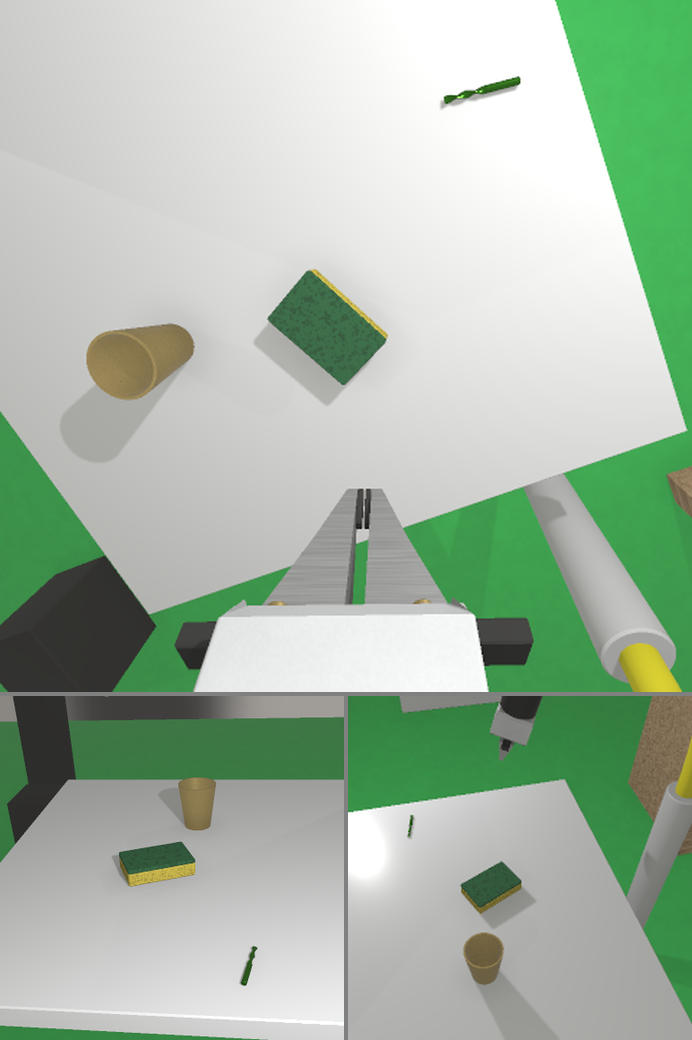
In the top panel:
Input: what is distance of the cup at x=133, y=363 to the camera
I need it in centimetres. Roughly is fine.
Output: 43 centimetres
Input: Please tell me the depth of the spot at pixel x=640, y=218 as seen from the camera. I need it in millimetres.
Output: 1023 millimetres
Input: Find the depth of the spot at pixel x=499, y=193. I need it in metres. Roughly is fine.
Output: 0.36 metres
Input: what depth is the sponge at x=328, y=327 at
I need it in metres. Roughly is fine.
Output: 0.39 metres
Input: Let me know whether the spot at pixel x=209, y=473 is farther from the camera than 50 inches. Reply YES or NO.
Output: NO
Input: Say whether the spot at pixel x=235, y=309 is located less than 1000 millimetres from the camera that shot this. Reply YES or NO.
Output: YES
